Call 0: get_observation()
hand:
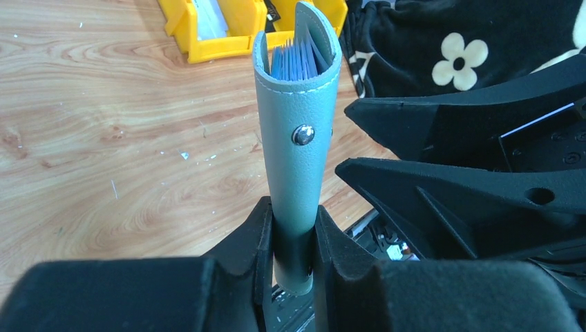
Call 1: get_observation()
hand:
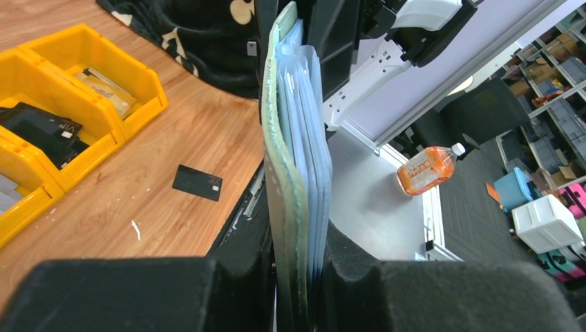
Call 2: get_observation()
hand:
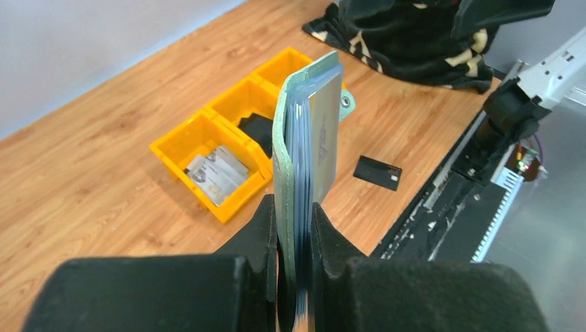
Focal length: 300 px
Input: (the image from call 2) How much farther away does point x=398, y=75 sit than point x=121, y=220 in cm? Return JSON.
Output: {"result_cm": 18.3}
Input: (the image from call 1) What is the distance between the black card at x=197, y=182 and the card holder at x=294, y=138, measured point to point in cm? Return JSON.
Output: {"result_cm": 50.5}
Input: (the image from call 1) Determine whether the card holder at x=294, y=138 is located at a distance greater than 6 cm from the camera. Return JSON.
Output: {"result": true}
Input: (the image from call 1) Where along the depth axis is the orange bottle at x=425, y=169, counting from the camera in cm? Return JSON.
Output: {"result_cm": 84.7}
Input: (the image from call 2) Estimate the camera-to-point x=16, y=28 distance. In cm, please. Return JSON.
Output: {"result_cm": 54.5}
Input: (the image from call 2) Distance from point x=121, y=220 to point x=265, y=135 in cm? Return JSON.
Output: {"result_cm": 30.1}
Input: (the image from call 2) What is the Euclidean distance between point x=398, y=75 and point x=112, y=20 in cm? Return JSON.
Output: {"result_cm": 66.1}
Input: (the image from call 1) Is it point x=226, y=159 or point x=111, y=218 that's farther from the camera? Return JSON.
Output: {"result": "point x=226, y=159"}
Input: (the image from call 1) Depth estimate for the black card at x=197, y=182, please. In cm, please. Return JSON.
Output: {"result_cm": 54.8}
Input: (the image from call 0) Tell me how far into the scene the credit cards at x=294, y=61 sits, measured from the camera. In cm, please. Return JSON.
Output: {"result_cm": 8.3}
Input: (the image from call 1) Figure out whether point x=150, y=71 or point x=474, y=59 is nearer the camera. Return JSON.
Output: {"result": "point x=150, y=71"}
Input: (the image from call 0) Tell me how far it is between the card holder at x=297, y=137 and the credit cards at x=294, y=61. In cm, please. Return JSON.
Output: {"result_cm": 2.2}
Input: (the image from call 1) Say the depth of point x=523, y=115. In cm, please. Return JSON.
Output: {"result_cm": 215.4}
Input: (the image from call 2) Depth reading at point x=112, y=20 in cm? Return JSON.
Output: {"result_cm": 65.6}
